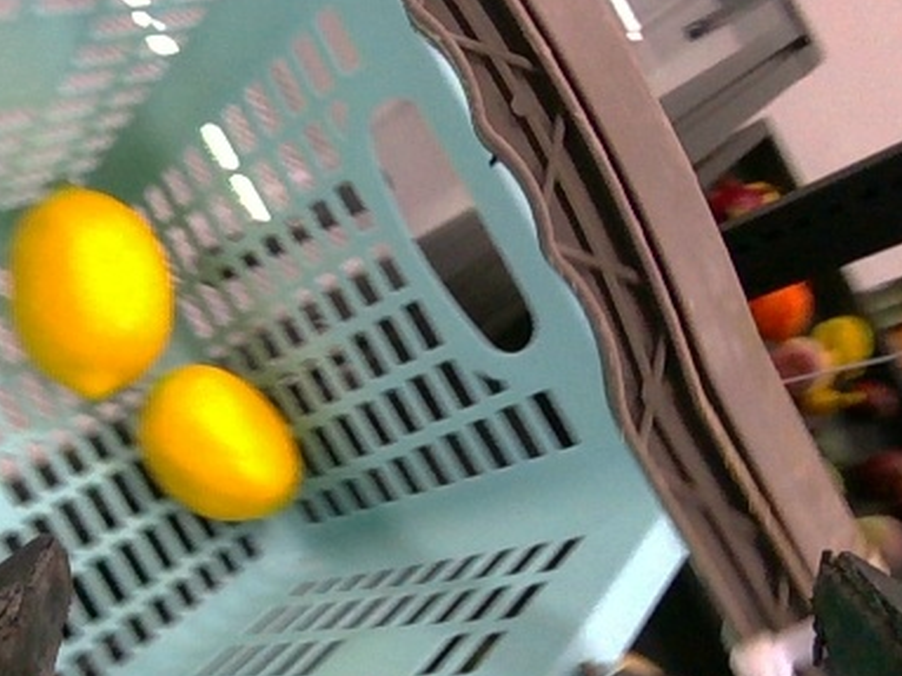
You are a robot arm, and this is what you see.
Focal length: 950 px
[request] if the hand moves 20 centimetres straight ahead, does it still fall short of the lemon at column 90, row 274
True or false?
[reply] True.
[request] Which way is the lemon at column 90, row 274, left or right of the gripper jaws? Tell me briefly.
[reply] Going by the photo, left.
